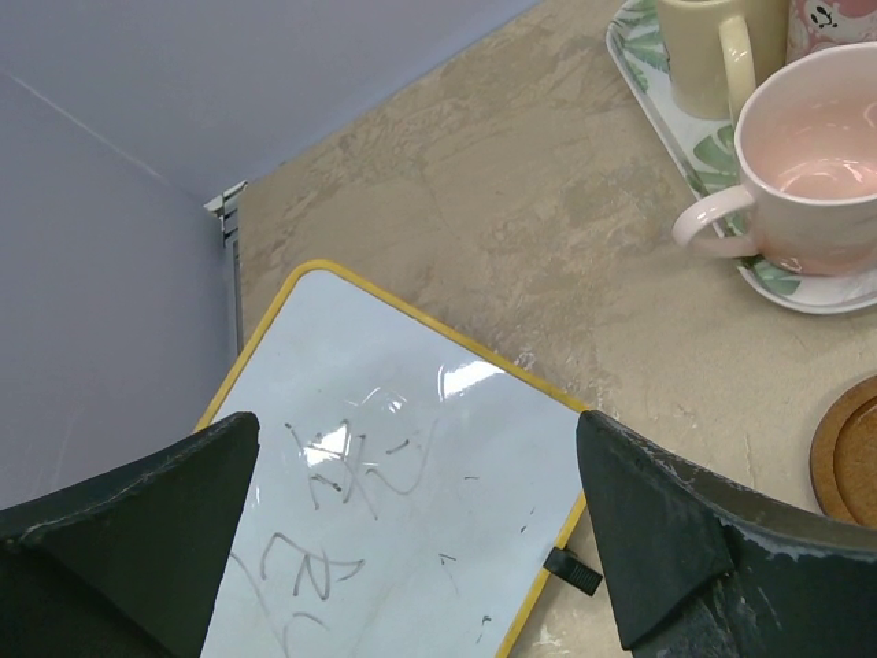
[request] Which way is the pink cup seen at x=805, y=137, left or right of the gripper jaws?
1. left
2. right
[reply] 2
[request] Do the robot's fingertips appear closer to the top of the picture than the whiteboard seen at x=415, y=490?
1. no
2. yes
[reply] 2
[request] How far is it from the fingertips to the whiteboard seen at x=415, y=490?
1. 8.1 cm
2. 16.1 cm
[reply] 2
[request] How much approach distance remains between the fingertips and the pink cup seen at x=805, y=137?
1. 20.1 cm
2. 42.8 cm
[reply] 1
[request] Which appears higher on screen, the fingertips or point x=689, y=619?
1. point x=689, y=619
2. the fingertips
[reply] 2
